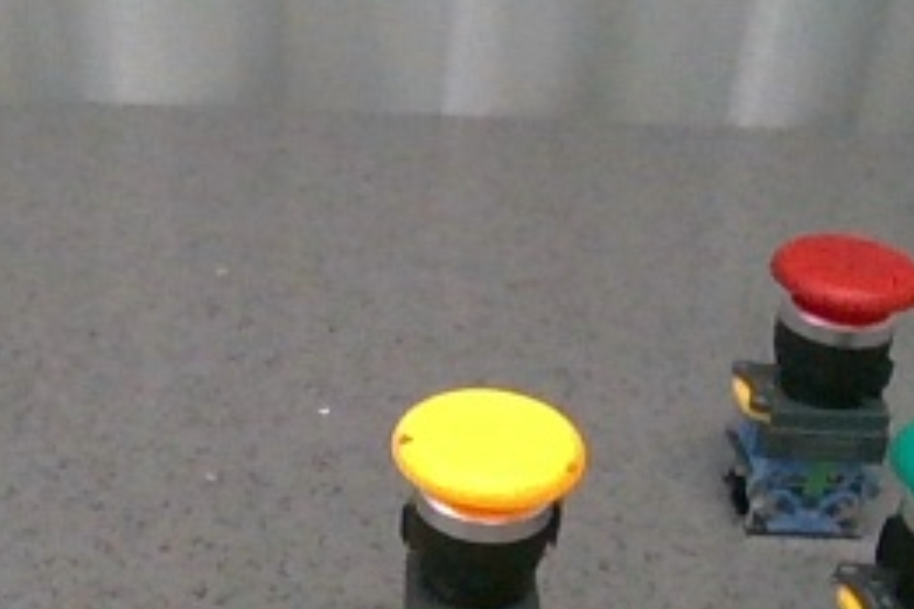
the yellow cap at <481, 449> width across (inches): 1.5
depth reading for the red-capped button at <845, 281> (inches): 13.8
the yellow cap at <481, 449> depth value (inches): 11.0
